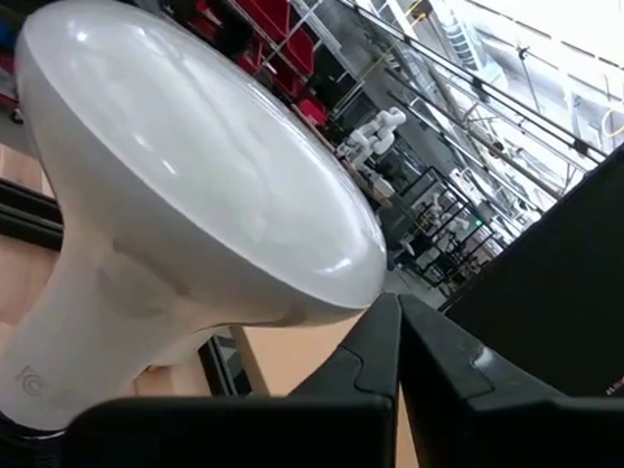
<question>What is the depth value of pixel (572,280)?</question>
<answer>42.1 inches</answer>
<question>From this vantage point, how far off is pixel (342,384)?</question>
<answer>2.4 inches</answer>
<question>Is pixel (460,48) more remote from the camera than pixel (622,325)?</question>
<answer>yes</answer>
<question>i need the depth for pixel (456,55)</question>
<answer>179.0 inches</answer>
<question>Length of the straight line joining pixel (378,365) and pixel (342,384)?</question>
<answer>0.3 inches</answer>
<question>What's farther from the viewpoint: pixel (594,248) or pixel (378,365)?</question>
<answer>pixel (594,248)</answer>
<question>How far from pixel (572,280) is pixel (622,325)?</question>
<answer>6.5 inches</answer>
